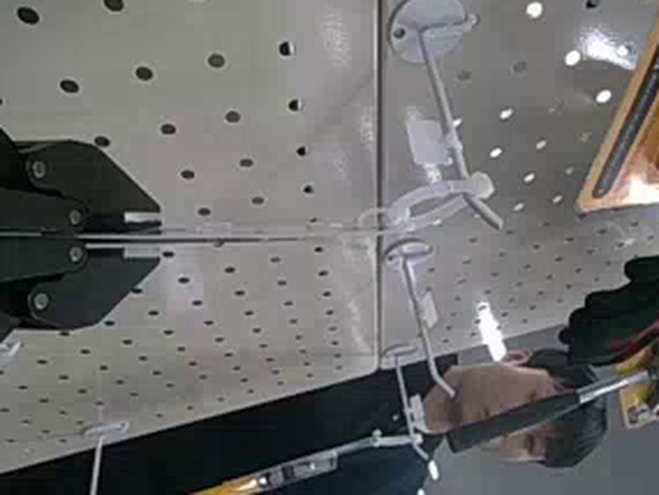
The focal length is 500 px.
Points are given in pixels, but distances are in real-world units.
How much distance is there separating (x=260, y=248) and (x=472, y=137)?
142 millimetres

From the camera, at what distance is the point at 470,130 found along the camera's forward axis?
0.267 meters

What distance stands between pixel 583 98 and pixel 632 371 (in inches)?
12.72

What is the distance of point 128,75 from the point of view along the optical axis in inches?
8.04

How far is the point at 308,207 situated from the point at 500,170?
119 mm

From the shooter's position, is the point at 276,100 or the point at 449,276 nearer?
the point at 276,100

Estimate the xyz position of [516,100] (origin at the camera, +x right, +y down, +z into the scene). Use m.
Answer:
(0.098, -0.077, 0.256)

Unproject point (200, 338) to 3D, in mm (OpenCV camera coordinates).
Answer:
(-96, 69, 385)

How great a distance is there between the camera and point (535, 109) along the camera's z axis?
0.264 m

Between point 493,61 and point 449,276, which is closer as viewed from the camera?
point 493,61

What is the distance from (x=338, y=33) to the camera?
20.7cm

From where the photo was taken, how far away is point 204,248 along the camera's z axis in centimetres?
30.0

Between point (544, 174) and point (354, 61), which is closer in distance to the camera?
point (354, 61)

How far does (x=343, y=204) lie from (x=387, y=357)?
0.803 ft

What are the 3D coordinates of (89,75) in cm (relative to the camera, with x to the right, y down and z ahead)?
(-9.4, -6.8, 20.1)

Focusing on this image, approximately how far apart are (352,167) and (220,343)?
19.7cm

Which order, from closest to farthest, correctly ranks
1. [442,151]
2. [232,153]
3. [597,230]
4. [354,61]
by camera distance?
[442,151]
[354,61]
[232,153]
[597,230]

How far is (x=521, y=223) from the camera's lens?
1.158ft

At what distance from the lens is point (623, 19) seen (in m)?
0.227

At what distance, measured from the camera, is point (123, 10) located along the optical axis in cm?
18.4

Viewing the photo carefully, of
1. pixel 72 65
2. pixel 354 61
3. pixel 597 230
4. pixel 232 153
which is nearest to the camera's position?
pixel 72 65

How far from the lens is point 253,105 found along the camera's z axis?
0.227 metres

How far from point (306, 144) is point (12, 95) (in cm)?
12.3
